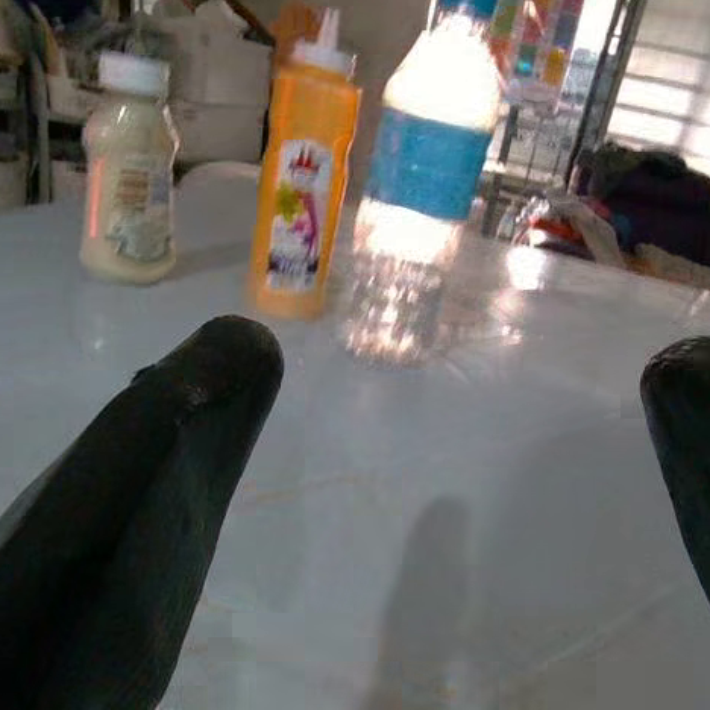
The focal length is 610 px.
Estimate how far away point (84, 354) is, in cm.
29.2
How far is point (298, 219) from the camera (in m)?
0.358
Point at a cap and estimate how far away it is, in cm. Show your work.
Location: (131, 73)
Endpoints: (99, 68), (167, 80)
Apparent span = √((167 − 99)² + (80 − 68)²) = 69 px
Actual span ≈ 3.7 cm
Distance from the camera = focal length × actual span ÷ apparent span = 610 × 3.7 ÷ 69 = 32.7 cm
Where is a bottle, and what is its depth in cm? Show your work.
Location: (131, 140)
Endpoints: (126, 281), (132, 56)
Apparent span = √((132 − 126)² + (281 − 56)²) = 225 px
Actual span ≈ 12.8 cm
Distance from the camera = focal length × actual span ÷ apparent span = 610 × 12.8 ÷ 225 = 34.7 cm
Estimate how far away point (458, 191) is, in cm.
32.1
